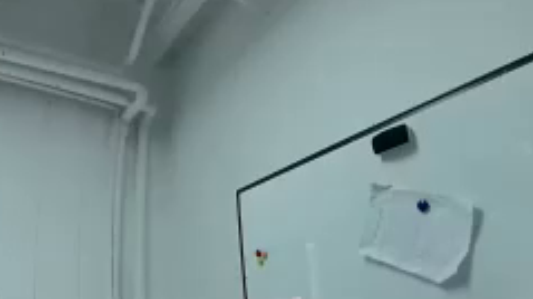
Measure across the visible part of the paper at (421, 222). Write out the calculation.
Physical span ≈ 20.8 cm
Opposite edges: (409, 273), (429, 193)
Apparent span = √((429 − 409)² + (273 − 193)²) = 82 px
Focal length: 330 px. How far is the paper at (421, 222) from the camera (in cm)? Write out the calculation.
Distance from the camera = focal length × physical span ÷ apparent span = 330 × 20.8 ÷ 82 = 83.7 cm
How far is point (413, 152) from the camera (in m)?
0.851
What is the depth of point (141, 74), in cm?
274.7
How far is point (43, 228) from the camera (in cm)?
195.2
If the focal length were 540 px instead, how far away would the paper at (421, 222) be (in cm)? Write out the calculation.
Distance from the camera = focal length × physical span ÷ apparent span = 540 × 20.8 ÷ 82 = 137.0 cm
